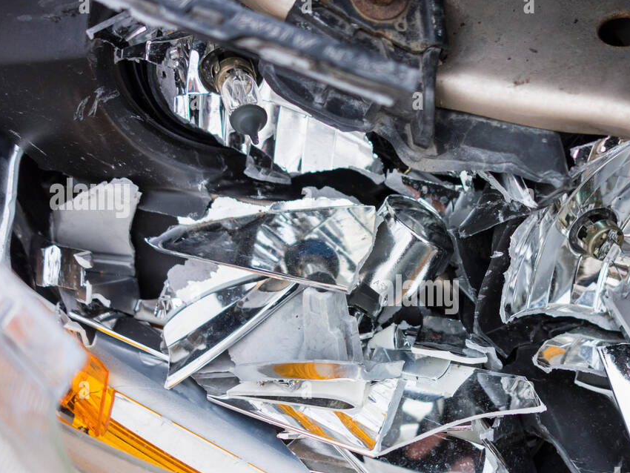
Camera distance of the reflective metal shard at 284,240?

472 mm.

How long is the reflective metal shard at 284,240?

112 mm.

